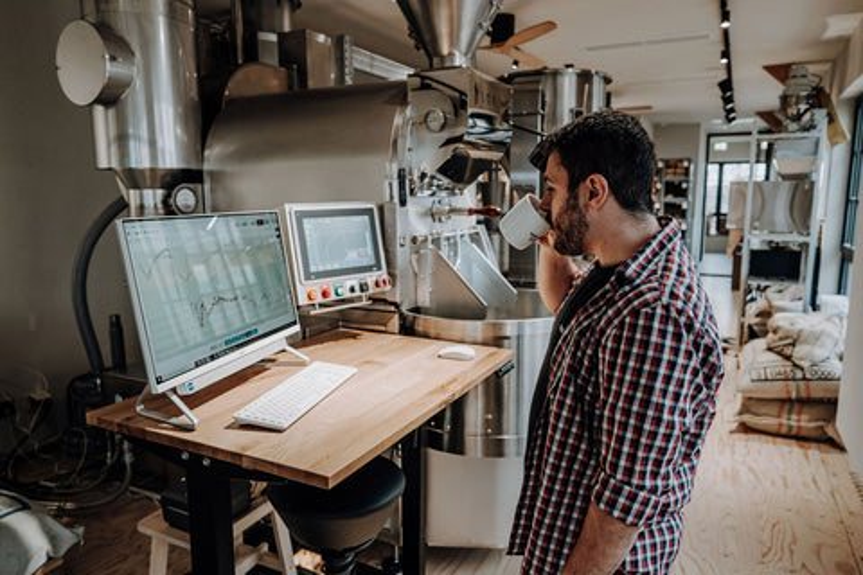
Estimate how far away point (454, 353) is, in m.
2.066
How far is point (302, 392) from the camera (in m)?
1.607
